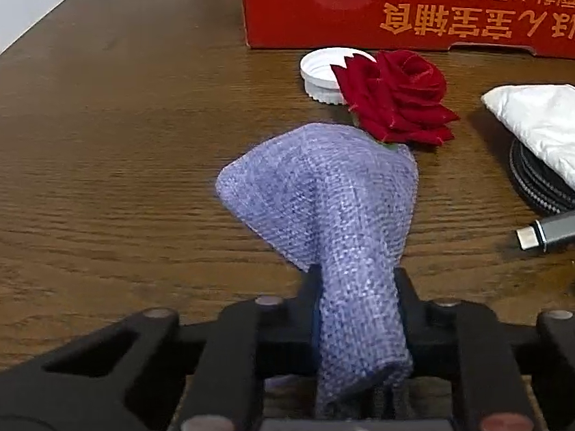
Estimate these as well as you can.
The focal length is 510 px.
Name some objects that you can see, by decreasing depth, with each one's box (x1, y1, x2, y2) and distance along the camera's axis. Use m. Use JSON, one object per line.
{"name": "white round lid", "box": [299, 47, 374, 90], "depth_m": 0.263}
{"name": "red rose", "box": [332, 50, 458, 145], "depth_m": 0.228}

